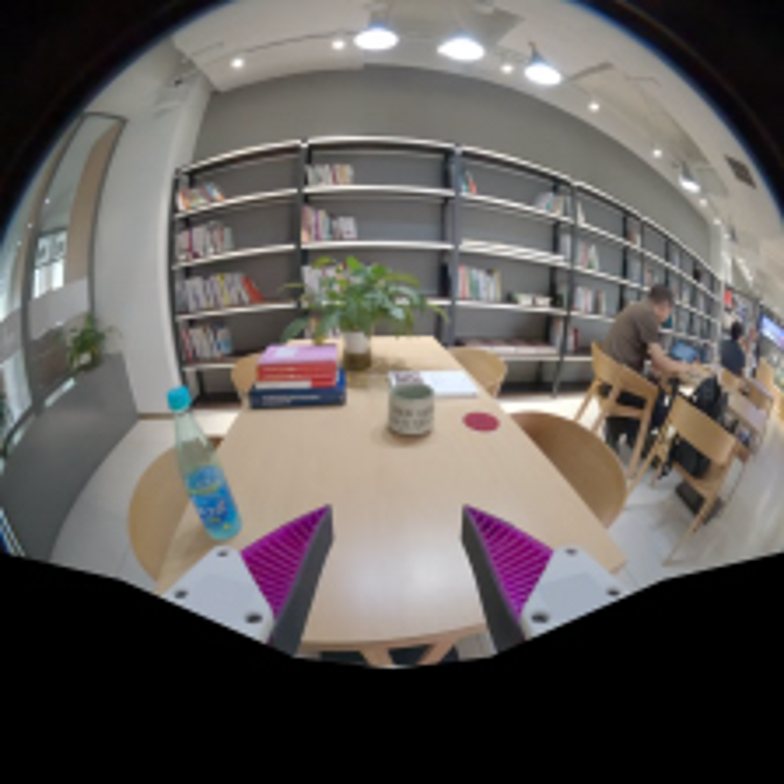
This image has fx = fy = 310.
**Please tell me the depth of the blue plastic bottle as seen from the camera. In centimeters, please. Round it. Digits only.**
32

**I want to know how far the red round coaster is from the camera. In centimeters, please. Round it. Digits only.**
71

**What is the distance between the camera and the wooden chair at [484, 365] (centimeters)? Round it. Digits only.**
127

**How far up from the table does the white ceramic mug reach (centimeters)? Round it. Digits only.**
9

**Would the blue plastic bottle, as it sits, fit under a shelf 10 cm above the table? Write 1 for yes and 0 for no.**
0

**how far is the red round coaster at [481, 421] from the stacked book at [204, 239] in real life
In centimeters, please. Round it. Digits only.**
229

